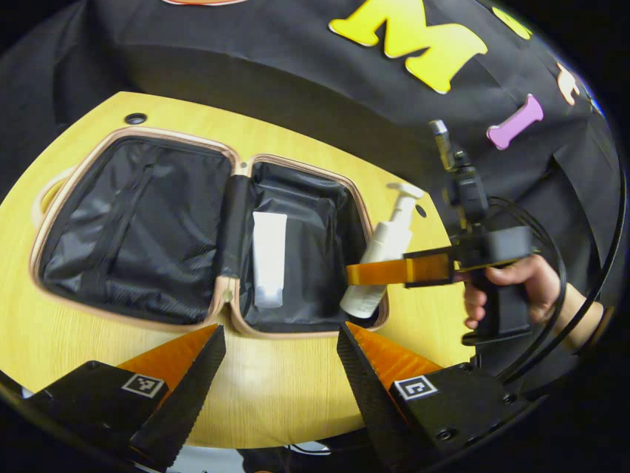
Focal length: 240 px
How far would I have to move to get from the spot at pixel 266,243 to the pump bottle at pixel 379,258 in a straight line? Give it in m. Just the number. 0.163
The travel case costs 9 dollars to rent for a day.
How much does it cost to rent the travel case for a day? It costs 9 dollars to rent the travel case for a day.
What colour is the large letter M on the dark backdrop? The letter M is yellow.
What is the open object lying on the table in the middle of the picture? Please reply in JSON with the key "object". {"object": "suitcase"}
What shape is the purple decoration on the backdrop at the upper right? Like the capital letter I
Tell me the distance from the viewpoint to the pump bottle at pixel 379,258. Give it in m. Just the number. 0.262
